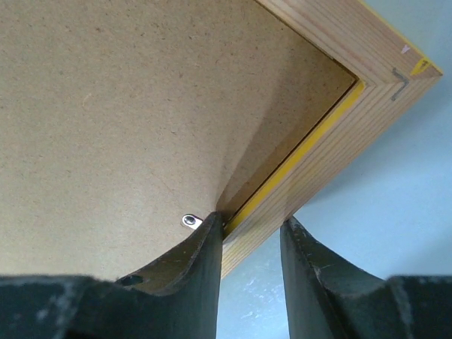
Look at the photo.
remaining end effector advance to the plain brown backing board seen at (125, 109)? A rough figure will do.
Answer: 1 inch
Compute the lateral displacement of the plain brown backing board seen at (125, 109) from the center of the fingertips.
A: right by 2 inches B: left by 2 inches
Answer: B
